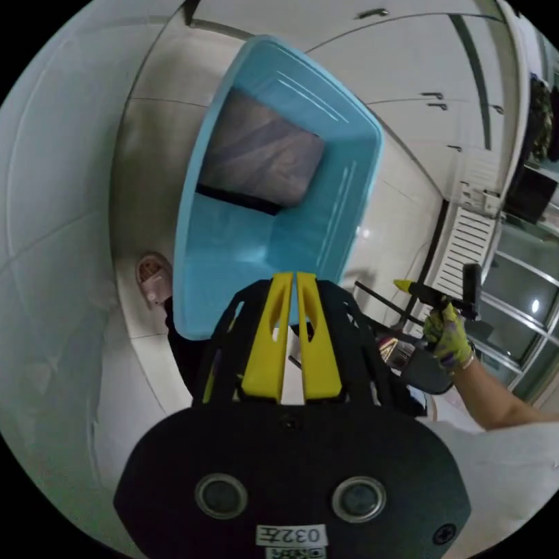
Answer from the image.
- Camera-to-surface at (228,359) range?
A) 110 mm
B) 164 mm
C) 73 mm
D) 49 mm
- C
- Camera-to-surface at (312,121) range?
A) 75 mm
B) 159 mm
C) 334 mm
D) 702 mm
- C
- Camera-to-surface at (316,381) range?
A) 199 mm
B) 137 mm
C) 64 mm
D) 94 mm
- C
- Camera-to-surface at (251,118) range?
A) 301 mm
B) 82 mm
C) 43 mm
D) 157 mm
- A
